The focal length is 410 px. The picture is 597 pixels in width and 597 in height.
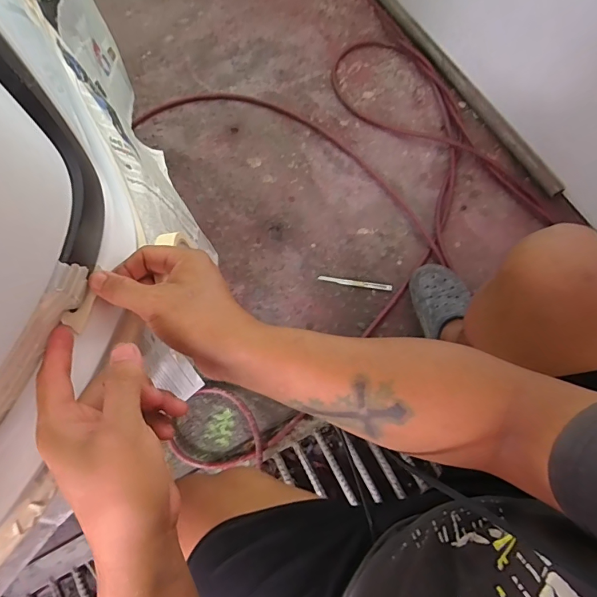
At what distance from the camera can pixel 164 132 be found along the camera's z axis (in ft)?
3.541

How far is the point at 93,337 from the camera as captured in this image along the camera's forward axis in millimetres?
334

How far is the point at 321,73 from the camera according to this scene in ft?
3.768

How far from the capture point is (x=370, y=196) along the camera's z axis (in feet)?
3.336

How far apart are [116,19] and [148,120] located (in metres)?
0.395

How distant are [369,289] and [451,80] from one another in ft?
2.059

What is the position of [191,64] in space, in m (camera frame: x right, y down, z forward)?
(-0.301, -0.657, 1.176)

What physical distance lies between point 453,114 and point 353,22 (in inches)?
16.83

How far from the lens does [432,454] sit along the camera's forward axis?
1.083ft

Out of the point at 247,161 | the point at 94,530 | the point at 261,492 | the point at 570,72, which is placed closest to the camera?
the point at 94,530

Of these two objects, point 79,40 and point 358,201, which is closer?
point 79,40

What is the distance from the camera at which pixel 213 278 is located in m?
0.332

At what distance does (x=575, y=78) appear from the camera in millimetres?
842

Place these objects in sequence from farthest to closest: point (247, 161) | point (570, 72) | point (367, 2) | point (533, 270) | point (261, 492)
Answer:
point (367, 2), point (247, 161), point (570, 72), point (261, 492), point (533, 270)

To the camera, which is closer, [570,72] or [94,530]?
[94,530]

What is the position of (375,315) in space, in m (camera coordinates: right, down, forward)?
(0.168, 0.037, 0.904)

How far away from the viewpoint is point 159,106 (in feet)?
3.672

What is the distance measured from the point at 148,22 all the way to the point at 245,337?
1320 mm

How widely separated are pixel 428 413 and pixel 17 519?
12.97 inches

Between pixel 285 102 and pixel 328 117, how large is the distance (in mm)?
127

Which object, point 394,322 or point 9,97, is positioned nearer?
point 9,97

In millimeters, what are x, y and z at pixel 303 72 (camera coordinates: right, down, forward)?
(14, -626, 1159)

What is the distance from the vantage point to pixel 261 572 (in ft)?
1.598
